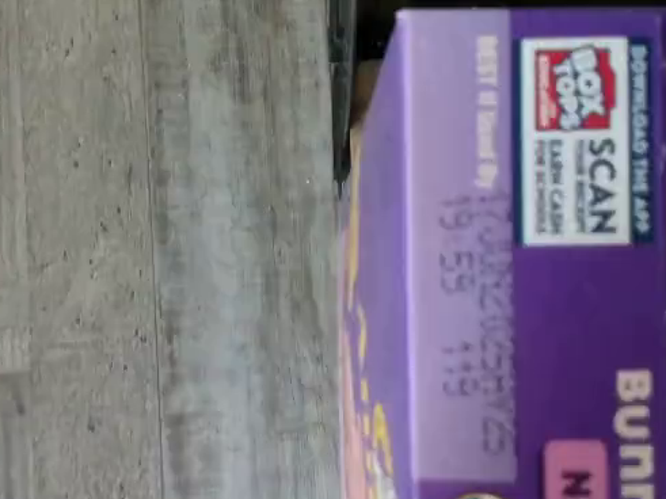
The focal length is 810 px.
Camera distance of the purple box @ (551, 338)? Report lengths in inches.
3.9 inches, roughly.
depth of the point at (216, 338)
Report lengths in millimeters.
That's 368 millimeters.
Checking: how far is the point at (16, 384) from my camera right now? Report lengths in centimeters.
Estimated at 36.4 centimeters.
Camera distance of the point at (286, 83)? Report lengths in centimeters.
Approximately 37.9 centimeters.
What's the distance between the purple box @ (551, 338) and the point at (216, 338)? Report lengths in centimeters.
Best guess: 28.2 centimeters.
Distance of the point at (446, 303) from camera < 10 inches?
yes
